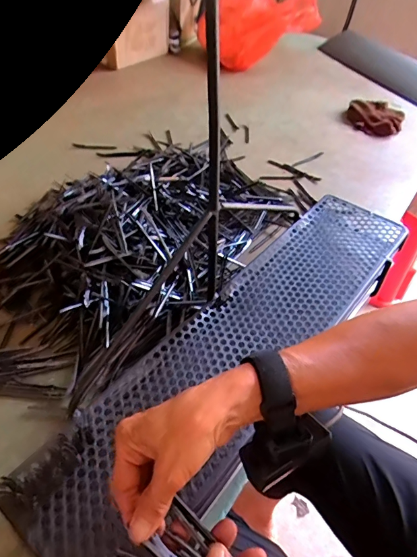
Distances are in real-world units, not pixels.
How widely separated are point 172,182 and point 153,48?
737 mm

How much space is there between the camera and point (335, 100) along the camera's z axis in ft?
3.396

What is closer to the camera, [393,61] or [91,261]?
[91,261]

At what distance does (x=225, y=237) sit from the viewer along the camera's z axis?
2.183 feet

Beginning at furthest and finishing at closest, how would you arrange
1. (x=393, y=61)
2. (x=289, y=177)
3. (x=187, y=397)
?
(x=393, y=61) → (x=289, y=177) → (x=187, y=397)

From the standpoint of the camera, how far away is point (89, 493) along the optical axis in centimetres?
35.2

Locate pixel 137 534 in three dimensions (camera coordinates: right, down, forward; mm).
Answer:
(-49, 176, 274)

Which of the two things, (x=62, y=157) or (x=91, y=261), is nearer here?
(x=91, y=261)

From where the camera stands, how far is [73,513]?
0.340m

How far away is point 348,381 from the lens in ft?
0.988

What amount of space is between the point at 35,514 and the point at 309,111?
1.000m

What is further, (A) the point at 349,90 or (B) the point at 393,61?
(B) the point at 393,61

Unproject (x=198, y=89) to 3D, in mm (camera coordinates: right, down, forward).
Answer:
(-26, -487, 1030)

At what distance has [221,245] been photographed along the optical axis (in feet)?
2.139

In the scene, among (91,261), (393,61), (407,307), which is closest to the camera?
(407,307)

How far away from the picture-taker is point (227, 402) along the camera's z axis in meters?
0.279

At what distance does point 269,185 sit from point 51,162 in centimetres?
44.3

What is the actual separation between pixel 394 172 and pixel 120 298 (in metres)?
0.665

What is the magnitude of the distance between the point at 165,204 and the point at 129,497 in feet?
1.477

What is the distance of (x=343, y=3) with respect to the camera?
1.422 metres

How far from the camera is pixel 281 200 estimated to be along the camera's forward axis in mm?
750

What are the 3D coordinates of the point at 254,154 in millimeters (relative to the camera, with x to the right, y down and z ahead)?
(101, -270, 863)

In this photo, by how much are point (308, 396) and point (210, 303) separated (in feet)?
0.700
